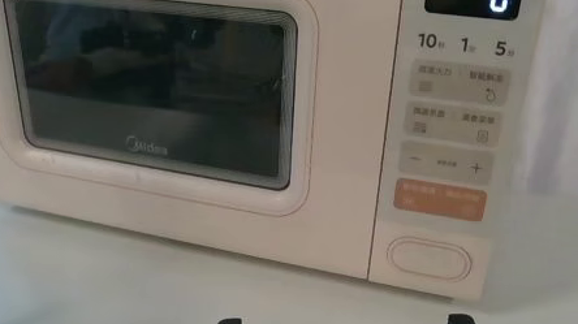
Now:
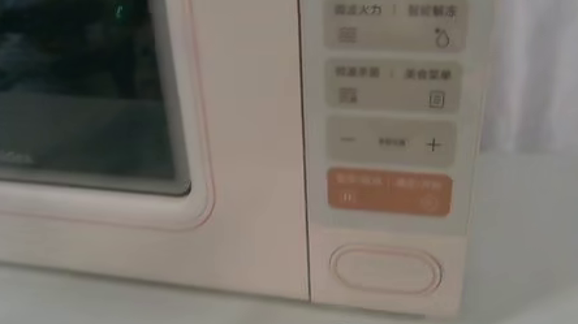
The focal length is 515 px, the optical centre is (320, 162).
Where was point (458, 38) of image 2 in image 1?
[502, 96]
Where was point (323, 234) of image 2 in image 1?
[386, 228]
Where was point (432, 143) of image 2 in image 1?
[476, 167]
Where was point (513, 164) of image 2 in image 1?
[525, 201]
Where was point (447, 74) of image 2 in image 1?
[491, 120]
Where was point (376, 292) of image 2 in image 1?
[420, 276]
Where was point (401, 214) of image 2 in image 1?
[447, 217]
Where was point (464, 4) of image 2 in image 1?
[508, 74]
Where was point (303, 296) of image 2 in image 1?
[363, 275]
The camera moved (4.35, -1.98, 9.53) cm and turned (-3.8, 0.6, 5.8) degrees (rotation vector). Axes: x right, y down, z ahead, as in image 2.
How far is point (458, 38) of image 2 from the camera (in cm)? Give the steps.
In image 1: (502, 96)
Lens distortion: small
Corrected for the turn = (502, 96) rotated by (3.8, -0.6, -5.8) degrees = (489, 43)
Shift in x = 489 - 458 = 31 px
Pixels from centre = 489 - 320 = 169 px
Depth = (focal length * move right - pixels from centre * move ahead) / shift = (515 * 4.35 - 169 * 9.53) / 31 = (2240.25 - 1610.57) / 31 = 629.68 / 31 = 20.3 cm
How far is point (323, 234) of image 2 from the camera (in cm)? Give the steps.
In image 1: (386, 228)
Lens distortion: small
Corrected for the turn = (386, 228) rotated by (3.8, -0.6, -5.8) degrees = (385, 187)
Shift in x = 385 - 323 = 62 px
Pixels from centre = 385 - 320 = 65 px
Depth = (focal length * move right - pixels from centre * move ahead) / shift = (515 * 4.35 - 65 * 9.53) / 62 = (2240.25 - 619.45) / 62 = 1620.8 / 62 = 26.1 cm
